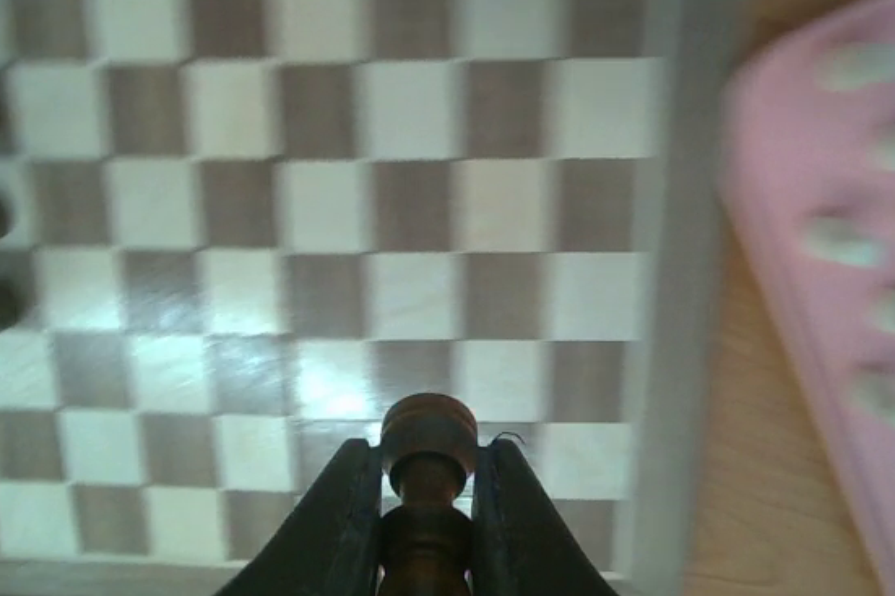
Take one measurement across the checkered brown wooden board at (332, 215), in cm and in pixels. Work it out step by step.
Physical span ~ 21.1 cm
Edges: (15, 215), (644, 215)
Span in pixels = 644 - 15 = 629 px
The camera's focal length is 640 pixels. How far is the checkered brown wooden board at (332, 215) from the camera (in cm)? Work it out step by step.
Depth = focal length * physical span / span in pixels = 640 * 21.1 / 629 = 21.5 cm
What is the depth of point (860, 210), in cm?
21.3
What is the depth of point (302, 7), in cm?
19.4
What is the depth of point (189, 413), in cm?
22.8
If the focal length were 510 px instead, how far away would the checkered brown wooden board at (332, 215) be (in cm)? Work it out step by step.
Depth = focal length * physical span / span in pixels = 510 * 21.1 / 629 = 17.1 cm
